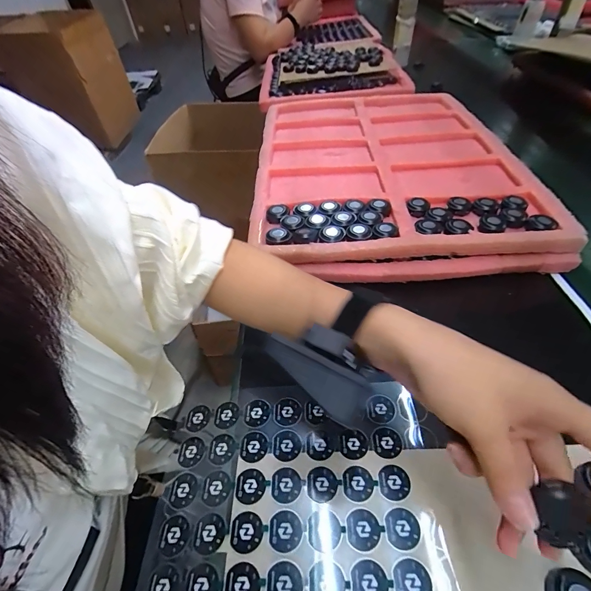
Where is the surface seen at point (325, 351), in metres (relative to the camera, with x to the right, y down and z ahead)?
(0.018, 0.033, 0.192)

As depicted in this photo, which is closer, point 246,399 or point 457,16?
point 246,399

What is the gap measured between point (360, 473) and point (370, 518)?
1.16 inches

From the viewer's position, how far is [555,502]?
15.4cm

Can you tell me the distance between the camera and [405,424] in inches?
10.88

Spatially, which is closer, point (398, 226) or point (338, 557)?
point (338, 557)

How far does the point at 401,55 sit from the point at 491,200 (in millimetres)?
854

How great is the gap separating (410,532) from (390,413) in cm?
8.5

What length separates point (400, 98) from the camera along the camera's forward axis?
0.702 metres

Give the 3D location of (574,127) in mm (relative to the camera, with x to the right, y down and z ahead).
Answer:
(606, -364, 711)

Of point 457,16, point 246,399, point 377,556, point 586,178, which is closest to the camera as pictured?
point 377,556

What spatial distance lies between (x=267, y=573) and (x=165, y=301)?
20.0 centimetres

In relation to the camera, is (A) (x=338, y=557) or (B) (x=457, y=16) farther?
(B) (x=457, y=16)

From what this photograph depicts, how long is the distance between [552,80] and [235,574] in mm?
1022

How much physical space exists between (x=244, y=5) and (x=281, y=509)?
1691 millimetres

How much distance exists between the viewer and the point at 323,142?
0.587m

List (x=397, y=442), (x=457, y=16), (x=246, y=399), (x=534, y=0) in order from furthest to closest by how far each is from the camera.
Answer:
(x=457, y=16) → (x=534, y=0) → (x=246, y=399) → (x=397, y=442)

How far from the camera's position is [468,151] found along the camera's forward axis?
514mm

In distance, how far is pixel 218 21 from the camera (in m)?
1.352

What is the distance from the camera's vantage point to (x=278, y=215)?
0.425 m

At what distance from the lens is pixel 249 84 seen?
1.452m

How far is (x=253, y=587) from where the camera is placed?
212 millimetres

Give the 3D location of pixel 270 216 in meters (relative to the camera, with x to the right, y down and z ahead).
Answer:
(-0.031, -0.102, 0.428)
